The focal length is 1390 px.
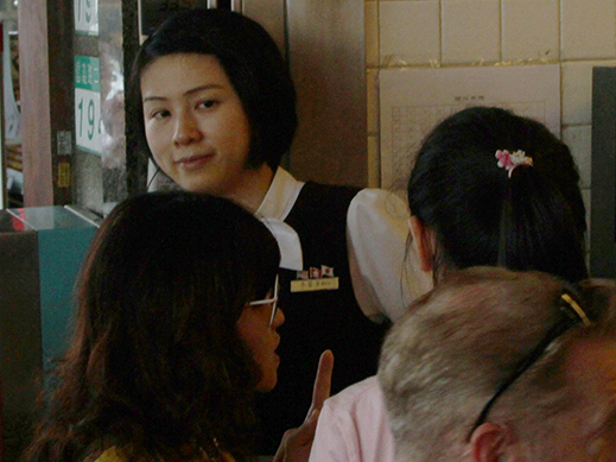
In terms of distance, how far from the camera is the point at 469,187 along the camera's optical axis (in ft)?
7.07

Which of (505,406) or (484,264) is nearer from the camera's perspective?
(505,406)

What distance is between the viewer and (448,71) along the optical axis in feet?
11.8

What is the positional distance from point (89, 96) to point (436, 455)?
2680 mm

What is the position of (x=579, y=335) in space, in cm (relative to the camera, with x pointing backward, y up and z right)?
(-153, -12, 30)

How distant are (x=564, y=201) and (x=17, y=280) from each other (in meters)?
1.77

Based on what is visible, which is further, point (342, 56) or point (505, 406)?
point (342, 56)

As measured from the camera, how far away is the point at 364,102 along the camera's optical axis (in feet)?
11.6

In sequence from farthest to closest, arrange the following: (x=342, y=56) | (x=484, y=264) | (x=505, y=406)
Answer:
(x=342, y=56) > (x=484, y=264) > (x=505, y=406)

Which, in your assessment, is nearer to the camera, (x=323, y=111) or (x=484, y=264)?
(x=484, y=264)

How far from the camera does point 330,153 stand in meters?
3.55

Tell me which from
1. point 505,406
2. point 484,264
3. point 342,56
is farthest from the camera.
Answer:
point 342,56

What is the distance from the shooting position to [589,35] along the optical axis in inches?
147

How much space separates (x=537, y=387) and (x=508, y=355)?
5 centimetres

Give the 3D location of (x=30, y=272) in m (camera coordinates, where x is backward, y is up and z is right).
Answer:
(-3.52, -0.10, -0.69)

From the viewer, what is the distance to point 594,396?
1538 millimetres

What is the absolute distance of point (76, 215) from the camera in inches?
148

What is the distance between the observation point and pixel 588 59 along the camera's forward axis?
374 cm

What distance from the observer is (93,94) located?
3953 millimetres

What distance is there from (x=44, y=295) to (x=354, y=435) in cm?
176

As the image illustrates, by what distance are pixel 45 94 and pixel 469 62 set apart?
1.38 meters

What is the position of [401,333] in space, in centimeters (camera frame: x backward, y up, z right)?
(-159, -12, 11)

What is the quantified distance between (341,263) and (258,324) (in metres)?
1.00
